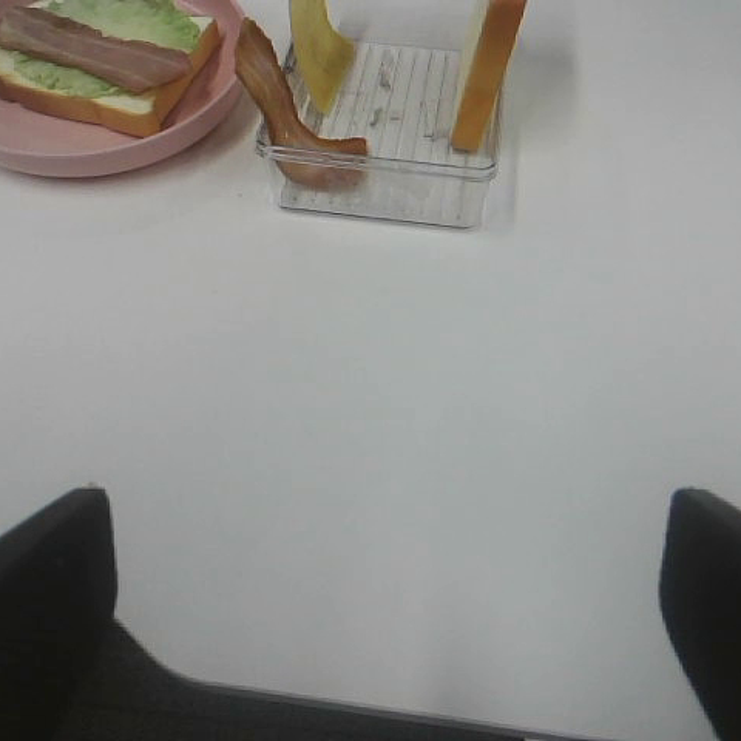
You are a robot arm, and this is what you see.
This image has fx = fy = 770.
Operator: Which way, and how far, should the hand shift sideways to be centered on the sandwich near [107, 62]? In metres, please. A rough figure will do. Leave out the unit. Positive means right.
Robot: -0.16
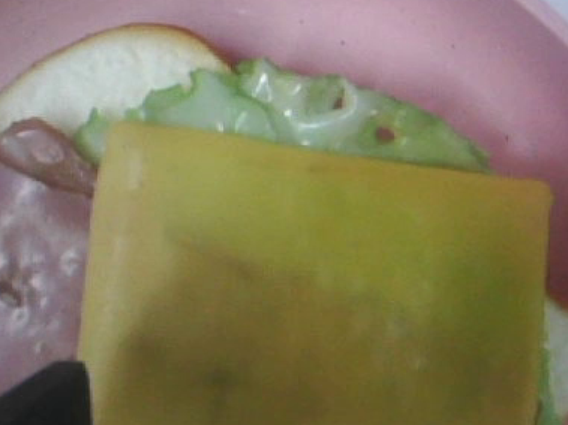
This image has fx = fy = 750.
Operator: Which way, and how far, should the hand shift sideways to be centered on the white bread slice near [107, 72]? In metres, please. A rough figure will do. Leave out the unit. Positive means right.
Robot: -0.05
